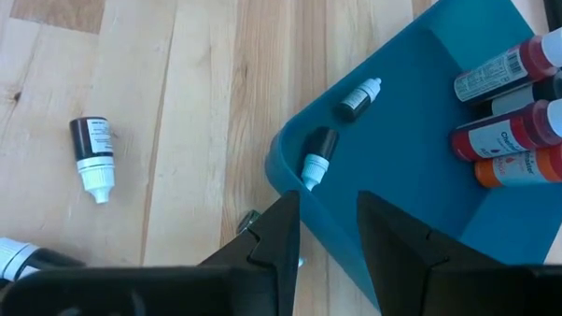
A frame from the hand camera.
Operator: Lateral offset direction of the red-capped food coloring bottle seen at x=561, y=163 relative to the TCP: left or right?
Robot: Right.
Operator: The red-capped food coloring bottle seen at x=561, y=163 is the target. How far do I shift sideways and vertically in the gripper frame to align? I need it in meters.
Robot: Right: 0.182 meters; down: 0.032 meters.
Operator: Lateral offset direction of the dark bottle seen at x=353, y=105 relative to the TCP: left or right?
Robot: Right.
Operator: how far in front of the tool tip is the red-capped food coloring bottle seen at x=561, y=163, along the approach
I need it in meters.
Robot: 0.108 meters.
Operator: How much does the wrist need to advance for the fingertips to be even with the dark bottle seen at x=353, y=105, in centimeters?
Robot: 13.1 centimeters.
